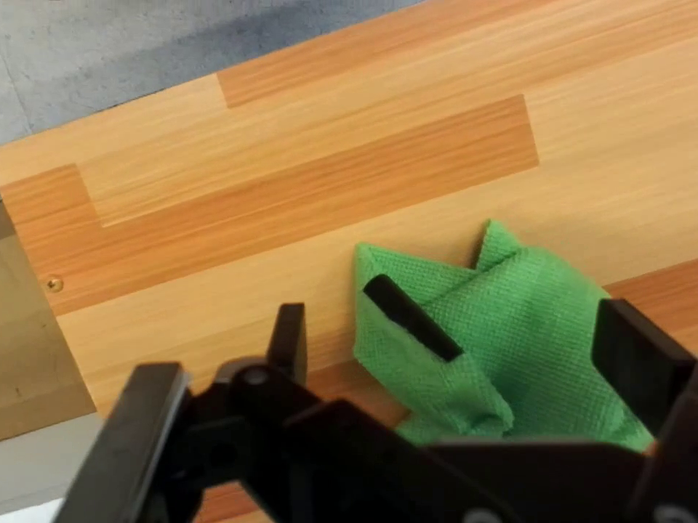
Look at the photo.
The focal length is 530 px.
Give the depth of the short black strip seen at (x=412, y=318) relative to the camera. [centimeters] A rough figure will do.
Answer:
21 centimeters
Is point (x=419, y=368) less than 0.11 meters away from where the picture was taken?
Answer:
no
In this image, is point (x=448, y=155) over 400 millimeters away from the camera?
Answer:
no
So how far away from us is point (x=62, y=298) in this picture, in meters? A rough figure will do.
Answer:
0.25 meters
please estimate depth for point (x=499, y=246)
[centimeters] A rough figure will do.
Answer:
22 centimeters
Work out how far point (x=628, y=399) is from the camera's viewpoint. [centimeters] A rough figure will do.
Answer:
14 centimeters
